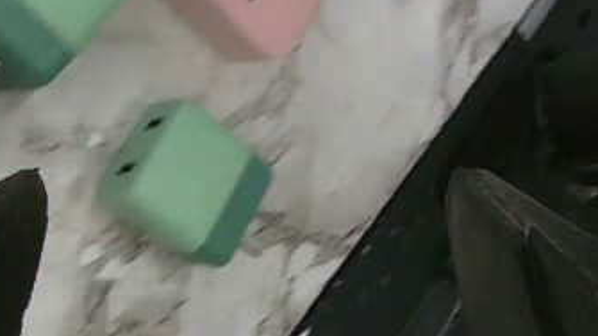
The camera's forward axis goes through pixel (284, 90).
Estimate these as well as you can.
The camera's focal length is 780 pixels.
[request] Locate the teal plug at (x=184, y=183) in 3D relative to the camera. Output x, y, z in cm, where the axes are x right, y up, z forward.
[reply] (-3.2, -3.0, 25.0)
